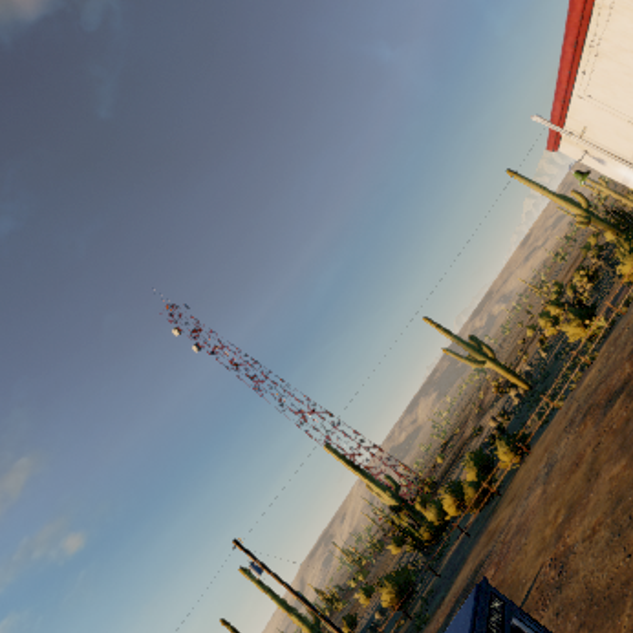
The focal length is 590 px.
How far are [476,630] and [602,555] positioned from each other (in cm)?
787

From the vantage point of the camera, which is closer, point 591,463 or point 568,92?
point 568,92

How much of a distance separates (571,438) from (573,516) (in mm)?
5420

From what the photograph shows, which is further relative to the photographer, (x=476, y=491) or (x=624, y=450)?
(x=476, y=491)

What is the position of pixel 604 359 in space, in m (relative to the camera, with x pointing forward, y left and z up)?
(22.28, -11.25, -1.54)

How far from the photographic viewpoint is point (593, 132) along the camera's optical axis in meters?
10.3

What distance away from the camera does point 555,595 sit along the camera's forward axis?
12.5m

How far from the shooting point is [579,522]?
44.3 feet

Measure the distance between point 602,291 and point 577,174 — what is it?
29804 millimetres

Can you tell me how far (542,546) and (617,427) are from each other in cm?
357

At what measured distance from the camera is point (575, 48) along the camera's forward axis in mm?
7143

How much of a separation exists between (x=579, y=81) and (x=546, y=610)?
1041 cm

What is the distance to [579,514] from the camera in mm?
13769

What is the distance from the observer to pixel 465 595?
2123 cm

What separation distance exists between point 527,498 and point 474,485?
28.0ft

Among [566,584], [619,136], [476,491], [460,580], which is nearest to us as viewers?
[619,136]

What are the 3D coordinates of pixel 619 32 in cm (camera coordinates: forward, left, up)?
(625, -356, 334)

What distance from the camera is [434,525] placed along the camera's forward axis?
37.2m

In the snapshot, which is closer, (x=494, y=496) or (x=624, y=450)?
(x=624, y=450)

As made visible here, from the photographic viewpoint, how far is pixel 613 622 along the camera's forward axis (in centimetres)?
939

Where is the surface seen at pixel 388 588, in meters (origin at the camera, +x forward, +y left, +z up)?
(37.13, -4.59, -15.90)

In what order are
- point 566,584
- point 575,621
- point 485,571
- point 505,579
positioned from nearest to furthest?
1. point 575,621
2. point 566,584
3. point 505,579
4. point 485,571

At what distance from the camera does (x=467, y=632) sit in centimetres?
486
